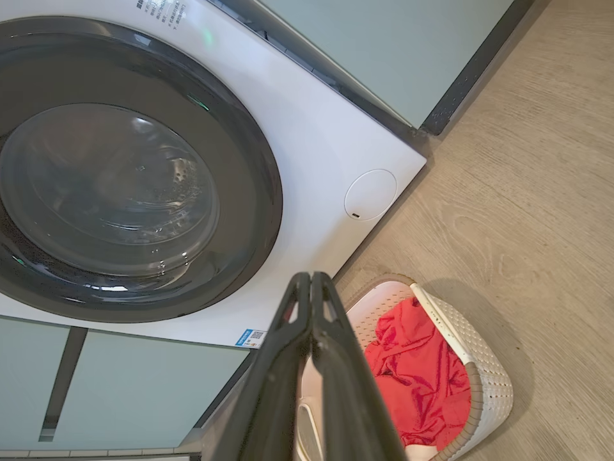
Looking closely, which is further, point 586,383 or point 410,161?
point 410,161

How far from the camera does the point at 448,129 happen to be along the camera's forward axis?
621 millimetres

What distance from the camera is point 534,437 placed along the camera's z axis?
37.2cm

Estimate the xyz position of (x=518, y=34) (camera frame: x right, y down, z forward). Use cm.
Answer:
(38.1, -35.3, 55.1)

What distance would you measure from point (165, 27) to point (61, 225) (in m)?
0.34

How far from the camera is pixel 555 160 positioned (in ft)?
1.48

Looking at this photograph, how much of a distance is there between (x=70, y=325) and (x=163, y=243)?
0.832 ft

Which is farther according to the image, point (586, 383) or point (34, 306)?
point (34, 306)

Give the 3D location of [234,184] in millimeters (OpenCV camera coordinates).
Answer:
(-112, -71, 481)

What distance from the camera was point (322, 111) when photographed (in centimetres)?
48.3

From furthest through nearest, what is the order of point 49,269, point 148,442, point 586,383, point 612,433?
point 148,442, point 49,269, point 586,383, point 612,433

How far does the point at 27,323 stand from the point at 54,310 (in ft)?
0.35

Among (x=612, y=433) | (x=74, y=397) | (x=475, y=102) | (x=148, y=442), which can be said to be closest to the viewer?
(x=612, y=433)

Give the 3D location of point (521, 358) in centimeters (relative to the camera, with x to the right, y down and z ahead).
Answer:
(28.3, 17.0, 41.0)

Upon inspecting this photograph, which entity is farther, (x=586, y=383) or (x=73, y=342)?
(x=73, y=342)

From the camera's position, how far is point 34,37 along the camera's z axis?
31.3 cm

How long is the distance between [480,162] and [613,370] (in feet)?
1.14

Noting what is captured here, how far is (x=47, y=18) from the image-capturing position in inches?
12.41

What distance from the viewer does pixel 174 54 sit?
360 millimetres

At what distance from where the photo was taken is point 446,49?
499 millimetres

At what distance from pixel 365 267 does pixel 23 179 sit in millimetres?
596

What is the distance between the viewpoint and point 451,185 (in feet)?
1.90

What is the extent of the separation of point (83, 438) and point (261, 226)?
0.86 m
